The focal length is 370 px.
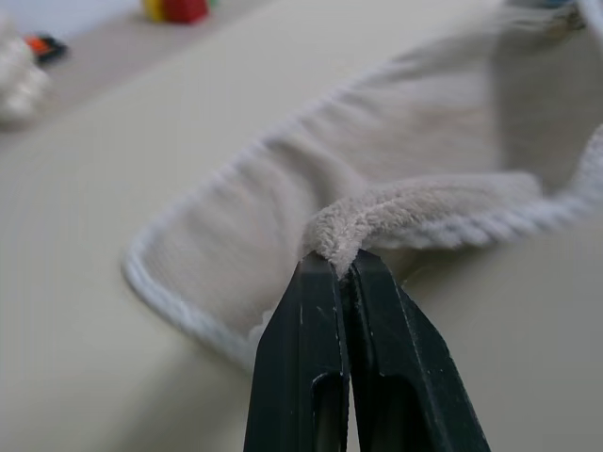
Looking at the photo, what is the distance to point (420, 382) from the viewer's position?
5.8 centimetres

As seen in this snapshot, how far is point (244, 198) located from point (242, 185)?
0.011 metres

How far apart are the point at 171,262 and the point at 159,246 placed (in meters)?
0.015

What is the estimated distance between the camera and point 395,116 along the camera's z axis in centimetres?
26.0

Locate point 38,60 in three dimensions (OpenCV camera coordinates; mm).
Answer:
(-293, -186, 407)

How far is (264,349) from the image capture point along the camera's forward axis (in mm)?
64

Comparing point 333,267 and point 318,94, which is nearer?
point 333,267

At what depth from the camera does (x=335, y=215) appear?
9.0 centimetres

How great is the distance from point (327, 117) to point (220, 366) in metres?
0.187

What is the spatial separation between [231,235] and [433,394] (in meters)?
0.156

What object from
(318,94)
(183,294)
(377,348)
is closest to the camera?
(377,348)

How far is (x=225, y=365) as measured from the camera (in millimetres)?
153

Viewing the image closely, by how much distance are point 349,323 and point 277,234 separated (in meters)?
0.127

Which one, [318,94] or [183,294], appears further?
[318,94]

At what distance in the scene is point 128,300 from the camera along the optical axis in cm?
17.9

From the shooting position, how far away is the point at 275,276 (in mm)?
180

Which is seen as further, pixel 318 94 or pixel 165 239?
pixel 318 94

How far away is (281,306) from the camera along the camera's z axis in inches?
2.82

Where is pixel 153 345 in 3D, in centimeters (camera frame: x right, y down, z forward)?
(-6.5, 5.2, 16.2)

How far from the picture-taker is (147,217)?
0.712 feet

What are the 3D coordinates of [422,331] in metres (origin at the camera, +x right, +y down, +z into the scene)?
(0.022, 0.019, 0.066)

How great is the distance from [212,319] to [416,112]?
19.7cm

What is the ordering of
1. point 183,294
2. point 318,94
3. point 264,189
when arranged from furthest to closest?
point 318,94 > point 264,189 > point 183,294
